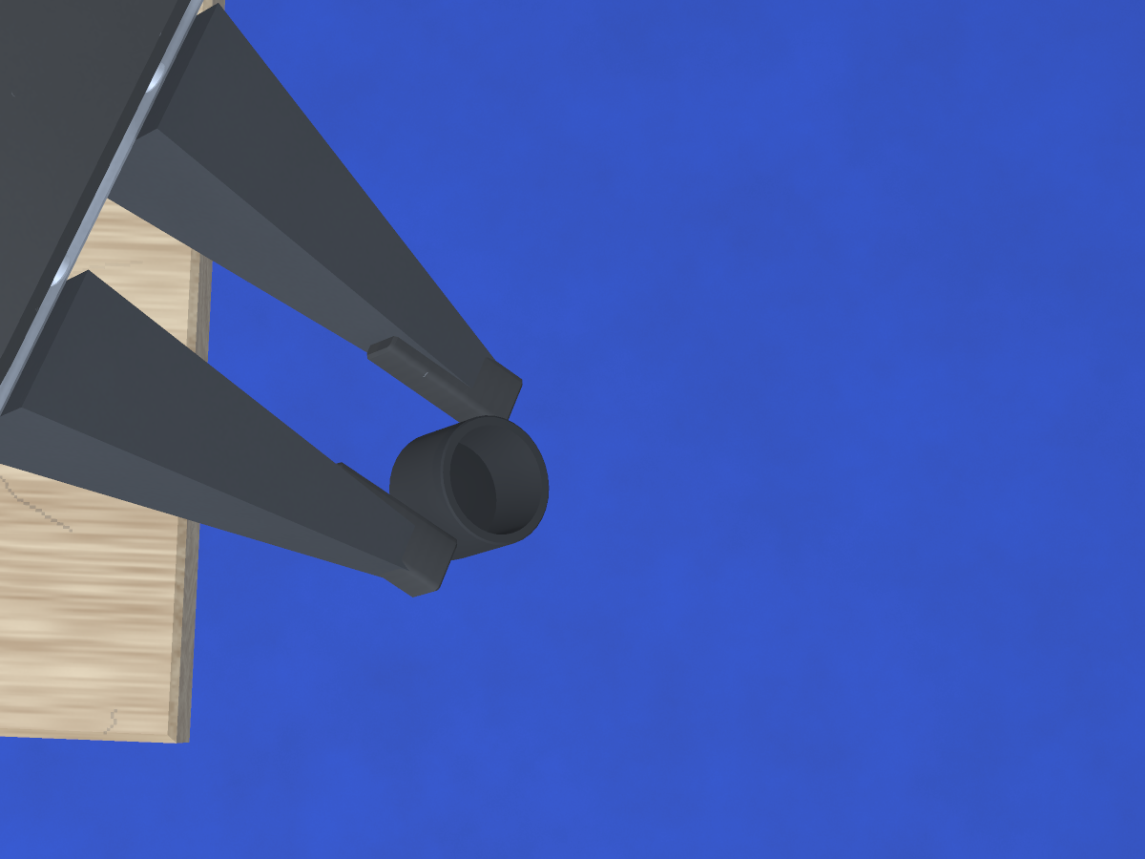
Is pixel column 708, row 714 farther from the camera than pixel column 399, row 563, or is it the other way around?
That would be pixel column 708, row 714.
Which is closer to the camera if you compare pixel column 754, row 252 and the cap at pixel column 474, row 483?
The cap at pixel column 474, row 483 is closest.
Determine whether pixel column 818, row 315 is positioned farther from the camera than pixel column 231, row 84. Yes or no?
Yes.
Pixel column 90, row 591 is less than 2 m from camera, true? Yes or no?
Yes.
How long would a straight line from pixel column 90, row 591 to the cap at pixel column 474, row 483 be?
They're about 0.30 m apart.
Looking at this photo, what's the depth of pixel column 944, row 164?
Depth: 1.77 m.
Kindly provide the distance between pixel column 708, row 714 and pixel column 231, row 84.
Roughly 1.27 m in a straight line.
